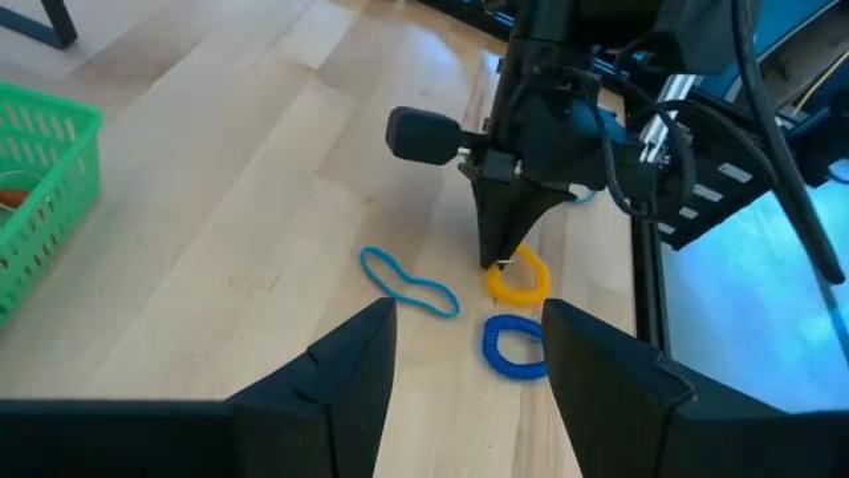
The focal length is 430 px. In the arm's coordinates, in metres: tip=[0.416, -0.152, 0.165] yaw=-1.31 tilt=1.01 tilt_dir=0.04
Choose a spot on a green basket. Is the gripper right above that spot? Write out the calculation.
Green basket: at (48, 125)
Where the gripper would land: (346, 444)
Offset right in the picture ≈ -0.191 m
Offset up in the picture ≈ 0.142 m
Picture right, in the arm's axes = (cos(yaw), sin(yaw)) = (cos(-1.31), sin(-1.31)) = (0.258, -0.966)
Picture up, in the arm's axes = (-sin(yaw), cos(yaw)) = (0.966, 0.258)
Move = offset right · picture right + offset up · picture up = -0.191 · (0.258, -0.966) + 0.142 · (0.966, 0.258) = (0.088, 0.221) m
Target = tip + move = (0.416, -0.152) + (0.088, 0.221) = (0.504, 0.069) m
Distance to move = √(0.088² + 0.221²) = 0.238 m
Lined up (within 0.02 m)? 0.238 ≥ 0.02, so no
